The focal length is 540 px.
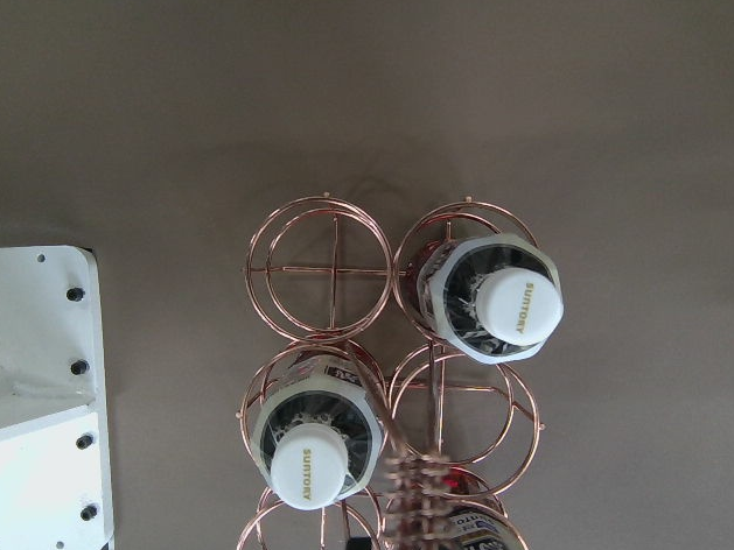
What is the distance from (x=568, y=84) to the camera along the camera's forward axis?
412 mm

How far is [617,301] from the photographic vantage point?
41.7 cm

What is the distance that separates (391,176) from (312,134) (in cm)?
7.1

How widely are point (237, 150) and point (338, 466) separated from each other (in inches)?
11.33

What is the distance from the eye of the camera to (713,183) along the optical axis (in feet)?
1.334

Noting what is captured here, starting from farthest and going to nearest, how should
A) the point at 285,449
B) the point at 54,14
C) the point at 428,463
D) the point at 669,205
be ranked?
the point at 54,14
the point at 669,205
the point at 428,463
the point at 285,449

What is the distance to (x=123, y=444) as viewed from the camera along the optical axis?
0.453 metres

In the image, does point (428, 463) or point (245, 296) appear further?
point (245, 296)

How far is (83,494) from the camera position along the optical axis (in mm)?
446

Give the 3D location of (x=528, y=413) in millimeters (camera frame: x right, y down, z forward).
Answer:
(126, 108, 426)

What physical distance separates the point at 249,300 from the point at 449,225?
171 mm

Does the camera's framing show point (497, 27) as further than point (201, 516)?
No

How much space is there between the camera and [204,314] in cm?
44.3

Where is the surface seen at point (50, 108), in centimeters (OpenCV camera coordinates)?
(-26.0, -13.7, 44.4)

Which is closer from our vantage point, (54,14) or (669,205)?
(669,205)

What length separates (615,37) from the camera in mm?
407

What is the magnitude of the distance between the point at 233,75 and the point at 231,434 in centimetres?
29.0

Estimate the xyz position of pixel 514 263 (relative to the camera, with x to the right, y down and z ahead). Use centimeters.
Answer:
(6.7, -0.5, 24.8)

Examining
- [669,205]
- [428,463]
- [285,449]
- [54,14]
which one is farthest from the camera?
[54,14]

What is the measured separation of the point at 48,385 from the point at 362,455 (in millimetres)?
320

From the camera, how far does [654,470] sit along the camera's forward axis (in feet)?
1.378

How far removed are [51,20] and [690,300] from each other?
55.2cm

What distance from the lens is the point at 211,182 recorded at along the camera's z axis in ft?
1.432
